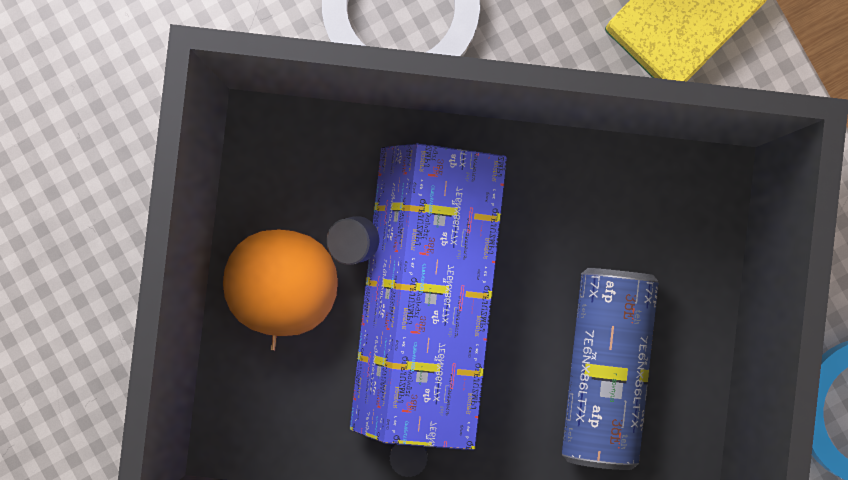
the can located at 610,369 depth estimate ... 1.21 metres.
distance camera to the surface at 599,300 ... 1.22 metres.
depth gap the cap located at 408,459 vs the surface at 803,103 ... 0.20 metres.
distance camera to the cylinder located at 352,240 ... 1.21 metres.
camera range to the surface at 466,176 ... 1.19 metres.
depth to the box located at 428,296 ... 1.18 metres.
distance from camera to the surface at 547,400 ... 1.26 metres.
